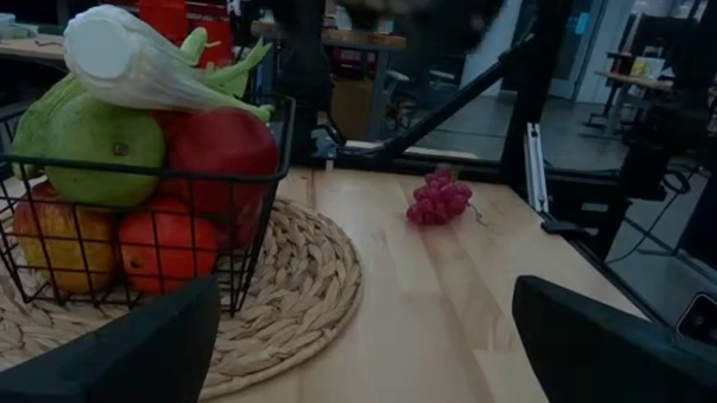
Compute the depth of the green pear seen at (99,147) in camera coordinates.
0.272 m
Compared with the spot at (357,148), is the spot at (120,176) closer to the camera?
Yes
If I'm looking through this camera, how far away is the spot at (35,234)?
0.292 m
